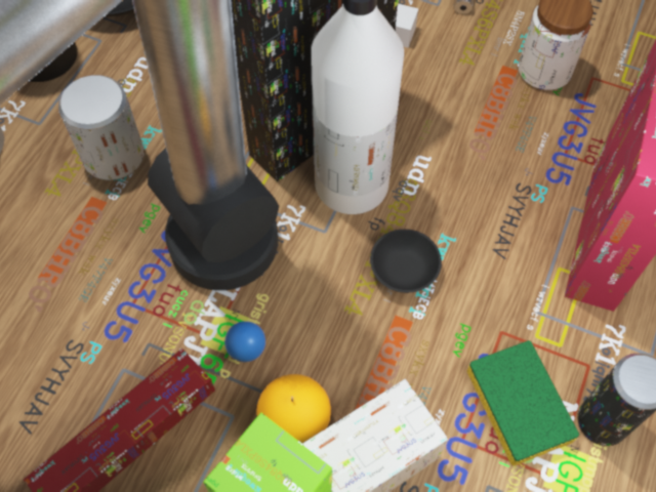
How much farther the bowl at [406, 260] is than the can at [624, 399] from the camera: 207 millimetres.
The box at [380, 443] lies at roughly 788 millimetres from the camera.
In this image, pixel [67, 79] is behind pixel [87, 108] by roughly 158 millimetres.
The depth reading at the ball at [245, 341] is 869 millimetres.
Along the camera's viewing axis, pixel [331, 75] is 784 millimetres out.
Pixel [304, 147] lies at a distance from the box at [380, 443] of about 374 millimetres.
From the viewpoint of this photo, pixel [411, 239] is 955 millimetres away.
